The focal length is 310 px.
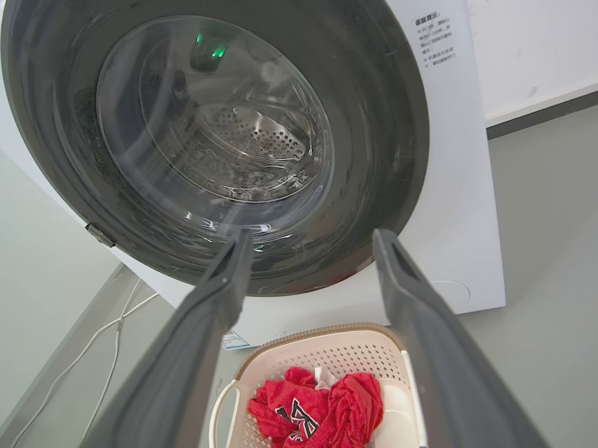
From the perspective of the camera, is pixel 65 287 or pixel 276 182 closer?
pixel 276 182

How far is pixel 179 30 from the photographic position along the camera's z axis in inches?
12.31

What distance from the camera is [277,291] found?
0.51 metres

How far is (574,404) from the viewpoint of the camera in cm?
41.5

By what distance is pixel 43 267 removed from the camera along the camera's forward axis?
3.630 feet

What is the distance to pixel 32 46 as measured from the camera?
309 millimetres

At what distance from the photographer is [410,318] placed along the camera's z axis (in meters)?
0.08

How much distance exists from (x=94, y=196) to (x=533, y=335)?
73.8 centimetres

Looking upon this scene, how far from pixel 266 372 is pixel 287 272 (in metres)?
0.23

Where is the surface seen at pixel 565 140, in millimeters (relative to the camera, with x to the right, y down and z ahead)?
(736, -231, 796)

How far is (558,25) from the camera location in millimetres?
728

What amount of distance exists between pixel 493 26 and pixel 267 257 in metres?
0.84

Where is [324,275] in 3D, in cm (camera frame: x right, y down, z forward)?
(3.8, 7.7, 45.8)

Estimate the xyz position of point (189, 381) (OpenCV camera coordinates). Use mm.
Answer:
(-24, 34, 66)

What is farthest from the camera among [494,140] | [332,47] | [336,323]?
[494,140]

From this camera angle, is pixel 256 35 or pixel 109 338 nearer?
pixel 256 35

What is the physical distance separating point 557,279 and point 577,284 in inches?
1.20

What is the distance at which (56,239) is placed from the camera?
3.760 ft

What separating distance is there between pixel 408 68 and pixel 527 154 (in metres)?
0.80

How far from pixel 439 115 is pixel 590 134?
0.78 metres

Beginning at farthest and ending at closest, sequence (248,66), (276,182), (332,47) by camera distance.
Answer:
(276,182), (248,66), (332,47)

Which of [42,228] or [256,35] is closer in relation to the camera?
[256,35]

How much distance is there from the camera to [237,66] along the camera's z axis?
1.153 feet
